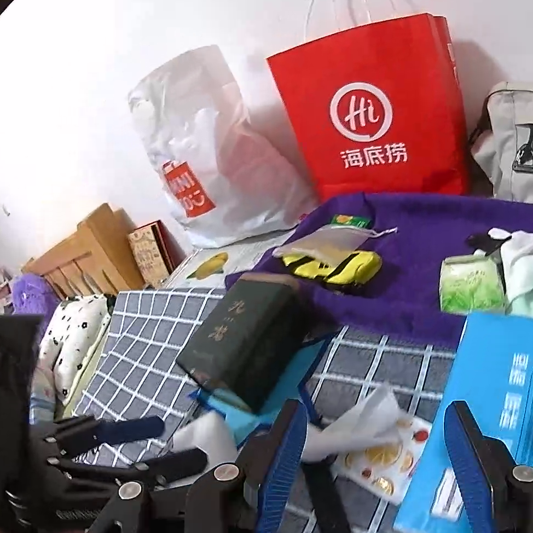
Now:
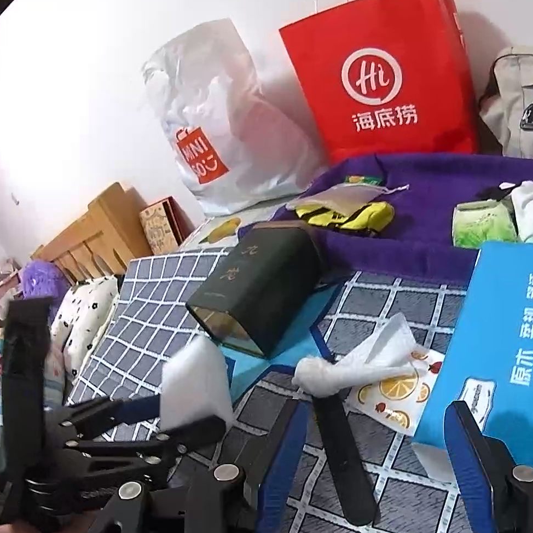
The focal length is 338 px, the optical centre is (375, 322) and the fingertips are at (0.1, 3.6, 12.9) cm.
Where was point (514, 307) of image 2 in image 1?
[497, 389]
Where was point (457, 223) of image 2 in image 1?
[445, 280]
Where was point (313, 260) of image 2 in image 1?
[299, 316]
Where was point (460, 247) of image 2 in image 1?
[447, 310]
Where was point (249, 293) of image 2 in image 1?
[236, 353]
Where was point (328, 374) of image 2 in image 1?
[316, 441]
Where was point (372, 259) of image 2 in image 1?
[359, 317]
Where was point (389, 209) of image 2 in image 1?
[376, 260]
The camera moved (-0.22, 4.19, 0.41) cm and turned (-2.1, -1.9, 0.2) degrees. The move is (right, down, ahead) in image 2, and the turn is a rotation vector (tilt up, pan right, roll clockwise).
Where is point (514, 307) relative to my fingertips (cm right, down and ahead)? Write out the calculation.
Same point in image 1: (497, 389)
Lens distortion: too large to triangulate
Estimated depth ≈ 17.9 cm
Right of the camera ≈ 7.9 cm
Down from the camera ≈ -0.9 cm
Offset = (right, down, depth) - fingertips = (7.9, -0.9, 17.9) - (0.1, 3.6, 12.9) = (7.8, -4.5, 5.0) cm
Would closing now pinch that exact spot? no
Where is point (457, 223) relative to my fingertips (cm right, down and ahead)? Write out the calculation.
Same point in image 1: (445, 280)
Lens distortion: too large to triangulate
Estimated depth ≈ 29.9 cm
Right of the camera ≈ 7.7 cm
Down from the camera ≈ -9.2 cm
Offset = (right, down, depth) - fingertips = (7.7, -9.2, 29.9) - (0.1, 3.6, 12.9) = (7.6, -12.8, 17.0) cm
Would closing now pinch that exact spot? no
